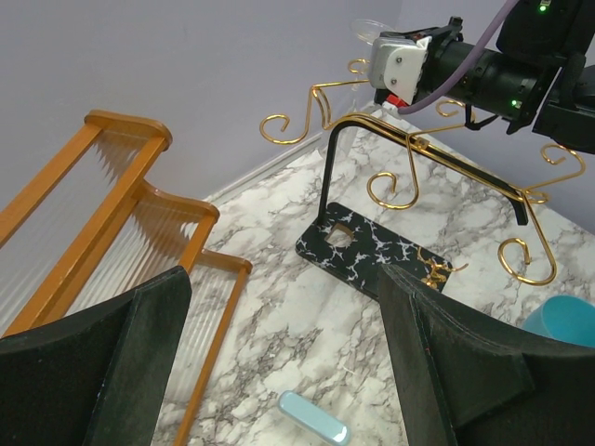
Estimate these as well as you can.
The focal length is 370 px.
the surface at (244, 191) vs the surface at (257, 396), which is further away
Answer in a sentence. When the surface at (244, 191) and the surface at (257, 396) are compared by camera distance, the farther is the surface at (244, 191).
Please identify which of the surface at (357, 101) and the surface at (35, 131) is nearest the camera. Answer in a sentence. Between the surface at (357, 101) and the surface at (35, 131), the one closer to the camera is the surface at (35, 131).
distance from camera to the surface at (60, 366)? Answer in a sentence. The range from the camera to the surface at (60, 366) is 6.9 centimeters.
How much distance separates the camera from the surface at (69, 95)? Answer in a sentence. The z-distance from the camera to the surface at (69, 95) is 46.4 centimeters.
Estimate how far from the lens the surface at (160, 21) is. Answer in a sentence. The distance from the camera to the surface at (160, 21) comes out to 48.7 centimeters.
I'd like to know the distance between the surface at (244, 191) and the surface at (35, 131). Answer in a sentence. The surface at (244, 191) and the surface at (35, 131) are 38.5 centimeters apart.
